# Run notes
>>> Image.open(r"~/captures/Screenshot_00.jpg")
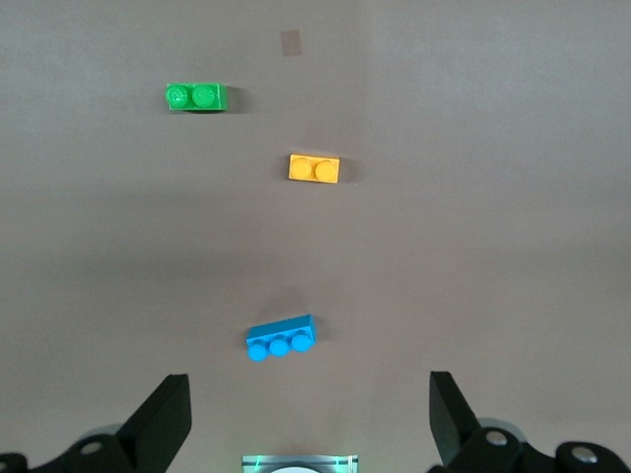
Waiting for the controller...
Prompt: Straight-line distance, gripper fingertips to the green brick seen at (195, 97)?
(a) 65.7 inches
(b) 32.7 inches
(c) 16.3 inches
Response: c

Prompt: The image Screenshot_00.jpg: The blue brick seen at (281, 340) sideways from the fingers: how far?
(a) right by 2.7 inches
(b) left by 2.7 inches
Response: b

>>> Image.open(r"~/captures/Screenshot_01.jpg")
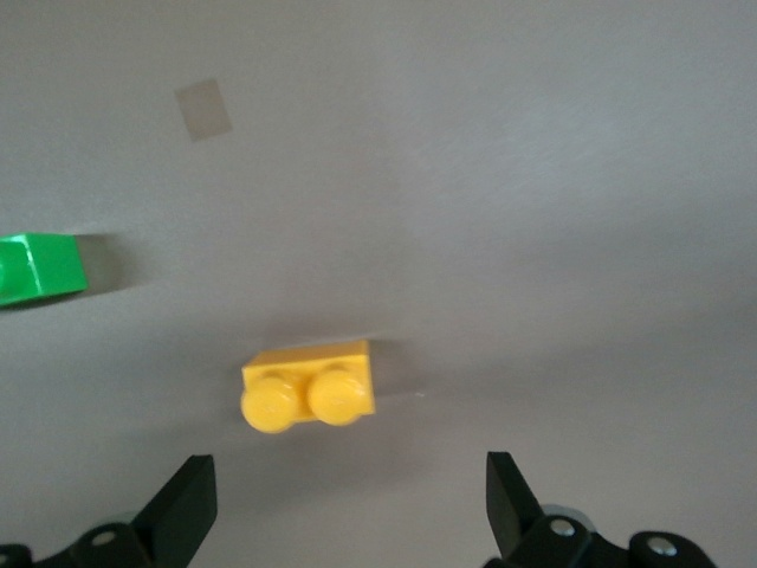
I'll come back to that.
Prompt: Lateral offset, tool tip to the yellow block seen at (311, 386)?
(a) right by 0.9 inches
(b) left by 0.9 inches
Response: b

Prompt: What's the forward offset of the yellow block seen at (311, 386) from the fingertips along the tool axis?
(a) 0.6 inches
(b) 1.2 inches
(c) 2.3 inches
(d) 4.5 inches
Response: c

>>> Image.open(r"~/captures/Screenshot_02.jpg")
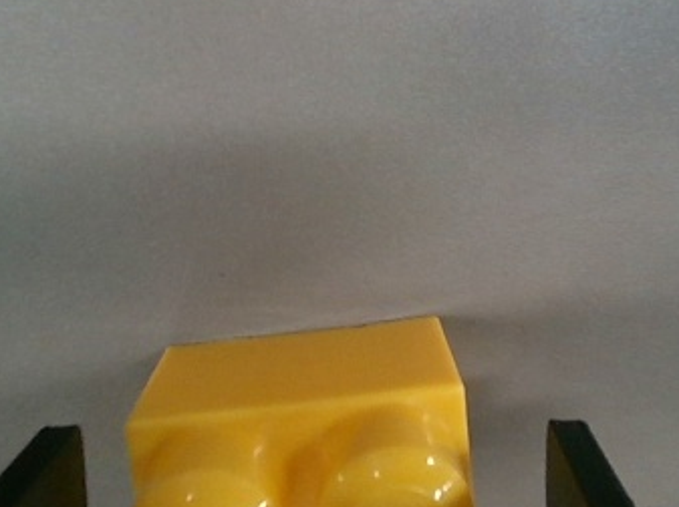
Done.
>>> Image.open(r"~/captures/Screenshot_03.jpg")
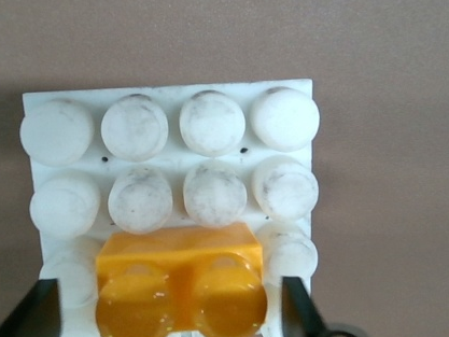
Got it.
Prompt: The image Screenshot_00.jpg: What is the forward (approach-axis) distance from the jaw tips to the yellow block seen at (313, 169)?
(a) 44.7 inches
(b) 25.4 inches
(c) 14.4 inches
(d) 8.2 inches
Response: c

